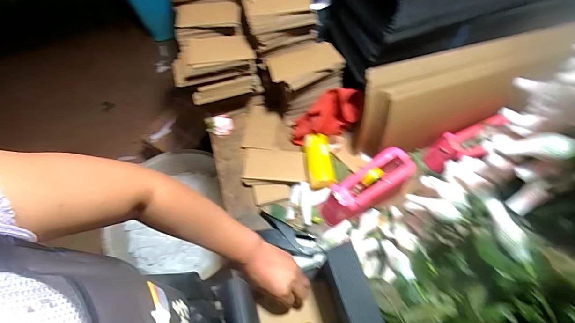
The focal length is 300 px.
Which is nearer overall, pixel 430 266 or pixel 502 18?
pixel 430 266

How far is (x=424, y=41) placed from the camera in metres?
0.56

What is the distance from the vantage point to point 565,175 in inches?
14.72

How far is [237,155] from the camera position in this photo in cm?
76.6

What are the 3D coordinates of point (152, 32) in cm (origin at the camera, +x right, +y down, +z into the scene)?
(-100.5, -96.3, 222.4)

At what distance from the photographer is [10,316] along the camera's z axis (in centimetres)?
18.8

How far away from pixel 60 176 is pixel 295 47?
21.73 inches

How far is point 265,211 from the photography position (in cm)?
68.8

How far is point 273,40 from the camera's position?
0.67 meters

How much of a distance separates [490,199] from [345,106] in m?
0.35

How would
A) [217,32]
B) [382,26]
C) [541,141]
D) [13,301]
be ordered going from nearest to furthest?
[13,301] → [541,141] → [382,26] → [217,32]

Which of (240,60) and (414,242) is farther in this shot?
(240,60)

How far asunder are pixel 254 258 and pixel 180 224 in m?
0.14

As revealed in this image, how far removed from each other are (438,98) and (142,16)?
2.24 metres

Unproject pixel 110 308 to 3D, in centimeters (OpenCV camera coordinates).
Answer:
(-13.0, 10.8, 22.0)

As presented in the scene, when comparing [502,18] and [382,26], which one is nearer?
[382,26]

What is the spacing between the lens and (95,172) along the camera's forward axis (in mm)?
335

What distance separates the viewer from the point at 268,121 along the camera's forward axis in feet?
2.66

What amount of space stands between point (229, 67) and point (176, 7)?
225mm

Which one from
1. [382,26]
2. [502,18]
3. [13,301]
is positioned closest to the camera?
[13,301]

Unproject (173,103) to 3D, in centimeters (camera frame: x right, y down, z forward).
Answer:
(-60.4, -31.0, 158.9)

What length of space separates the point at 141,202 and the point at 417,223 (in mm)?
475

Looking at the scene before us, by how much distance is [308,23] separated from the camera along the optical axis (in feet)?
2.19
